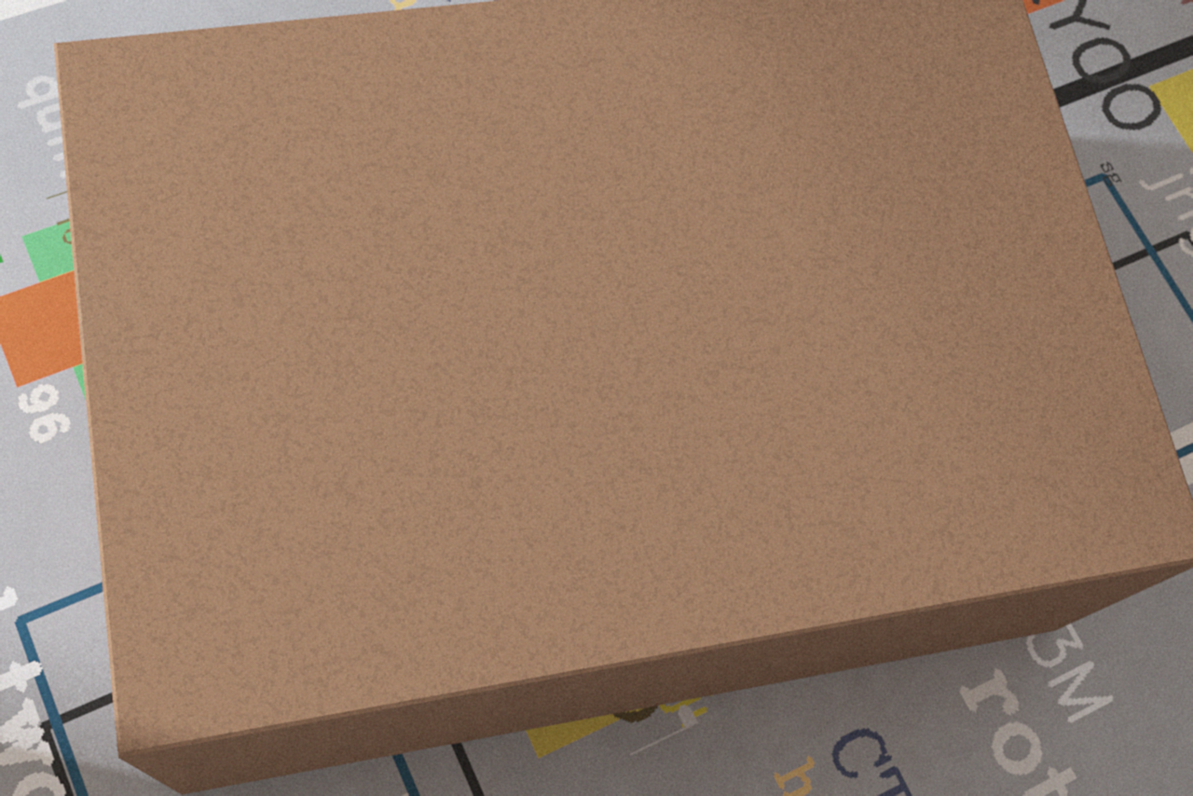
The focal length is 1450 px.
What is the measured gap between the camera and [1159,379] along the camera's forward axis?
1.405 ft

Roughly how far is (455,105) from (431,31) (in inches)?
0.81

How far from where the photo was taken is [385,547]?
0.30 metres

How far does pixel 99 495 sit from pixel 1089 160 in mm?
313

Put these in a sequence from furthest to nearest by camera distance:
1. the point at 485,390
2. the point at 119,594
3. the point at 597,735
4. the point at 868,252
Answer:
the point at 597,735
the point at 868,252
the point at 485,390
the point at 119,594

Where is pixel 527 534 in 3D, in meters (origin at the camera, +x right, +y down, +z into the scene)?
(-0.014, 0.028, 0.301)

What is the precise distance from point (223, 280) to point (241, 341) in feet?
0.05

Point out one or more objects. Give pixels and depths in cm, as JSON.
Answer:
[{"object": "box", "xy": [586, 365], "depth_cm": 31.6}]

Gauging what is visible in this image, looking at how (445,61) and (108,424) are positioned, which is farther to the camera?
(445,61)

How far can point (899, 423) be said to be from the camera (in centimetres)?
32.0

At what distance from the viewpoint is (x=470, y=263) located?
0.32 meters

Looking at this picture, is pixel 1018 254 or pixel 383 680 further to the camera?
pixel 1018 254

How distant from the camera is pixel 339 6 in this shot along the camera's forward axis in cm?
43.8

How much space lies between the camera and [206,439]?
0.30 m

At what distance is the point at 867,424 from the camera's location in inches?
12.56

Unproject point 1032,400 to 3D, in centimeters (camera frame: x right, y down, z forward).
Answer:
(9.8, 0.1, 32.6)

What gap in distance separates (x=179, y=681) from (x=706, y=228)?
0.15m

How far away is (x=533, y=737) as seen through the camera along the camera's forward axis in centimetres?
37.1
